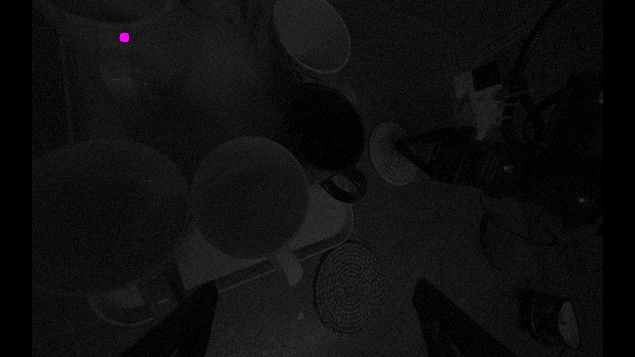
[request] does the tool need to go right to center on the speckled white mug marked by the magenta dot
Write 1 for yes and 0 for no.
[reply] 0
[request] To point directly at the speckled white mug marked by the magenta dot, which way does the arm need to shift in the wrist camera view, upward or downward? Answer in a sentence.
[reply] I'd say up.
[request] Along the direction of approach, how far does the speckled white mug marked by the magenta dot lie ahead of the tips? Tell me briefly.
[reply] Around 10.8 centimetres to go.
